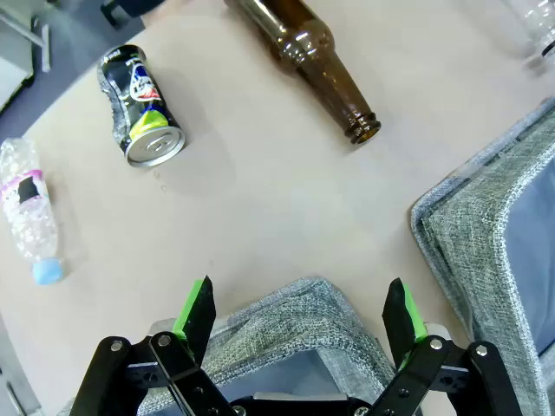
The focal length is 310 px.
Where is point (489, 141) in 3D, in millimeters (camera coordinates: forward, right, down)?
(221, 181, -61)

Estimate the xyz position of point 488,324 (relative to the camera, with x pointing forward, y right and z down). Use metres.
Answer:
(0.144, 0.122, 0.065)

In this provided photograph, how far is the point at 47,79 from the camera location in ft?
3.649

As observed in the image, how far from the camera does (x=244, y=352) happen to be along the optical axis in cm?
14.4

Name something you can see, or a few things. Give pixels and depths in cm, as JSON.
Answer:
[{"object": "brown bottle", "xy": [316, 64], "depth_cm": 21.6}, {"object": "black-blue can", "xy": [143, 108], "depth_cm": 22.3}, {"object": "table", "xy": [260, 190], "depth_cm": 24.8}]

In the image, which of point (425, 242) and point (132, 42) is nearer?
point (425, 242)

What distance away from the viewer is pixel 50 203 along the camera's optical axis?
0.936 ft

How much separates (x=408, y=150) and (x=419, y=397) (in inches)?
7.94

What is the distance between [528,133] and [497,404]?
0.775 ft

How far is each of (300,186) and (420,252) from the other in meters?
0.107

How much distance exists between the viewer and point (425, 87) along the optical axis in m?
0.234

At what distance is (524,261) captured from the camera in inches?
8.01

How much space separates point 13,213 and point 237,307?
24.5cm

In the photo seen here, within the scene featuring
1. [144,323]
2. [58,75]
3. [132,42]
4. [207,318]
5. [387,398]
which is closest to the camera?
[387,398]

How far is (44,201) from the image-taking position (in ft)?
0.852

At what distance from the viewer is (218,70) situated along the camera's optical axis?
26.5cm

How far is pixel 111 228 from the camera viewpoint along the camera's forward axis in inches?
10.52

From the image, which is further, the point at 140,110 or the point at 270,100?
the point at 270,100
